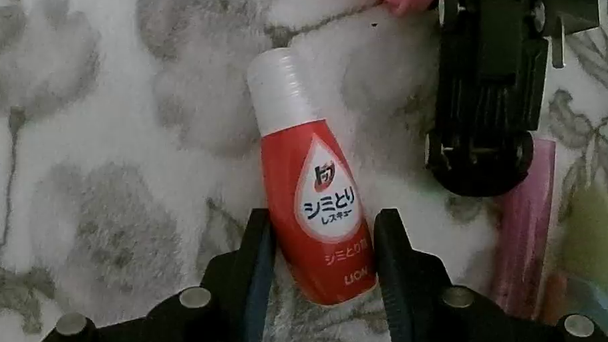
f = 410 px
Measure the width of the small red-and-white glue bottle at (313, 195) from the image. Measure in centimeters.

Around 2.4cm across.

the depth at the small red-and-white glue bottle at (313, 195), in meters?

It's about 0.110m away.

